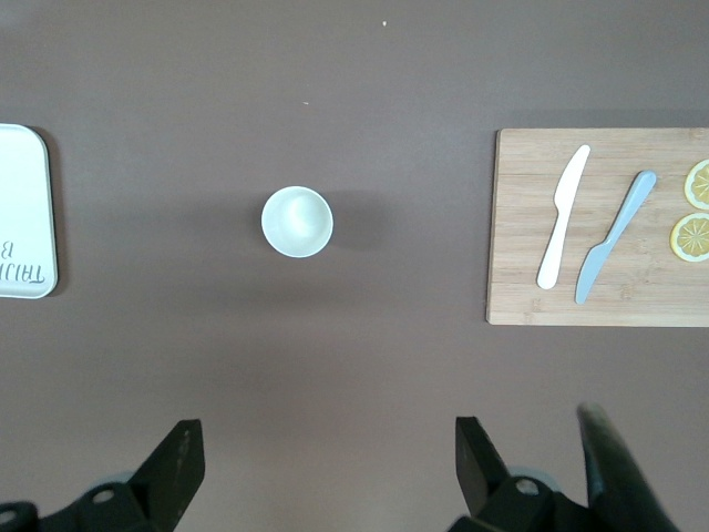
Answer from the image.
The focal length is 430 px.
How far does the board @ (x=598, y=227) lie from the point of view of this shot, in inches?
Approx. 20.1 in
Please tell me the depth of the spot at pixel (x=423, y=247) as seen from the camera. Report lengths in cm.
Approx. 53.8 cm
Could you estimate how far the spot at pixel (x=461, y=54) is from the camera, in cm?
Approx. 49.3 cm
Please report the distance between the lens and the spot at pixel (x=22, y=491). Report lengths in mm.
Approx. 628 mm
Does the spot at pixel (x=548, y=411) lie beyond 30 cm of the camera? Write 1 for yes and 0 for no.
1
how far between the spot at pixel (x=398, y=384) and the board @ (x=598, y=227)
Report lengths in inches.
Approx. 12.5 in
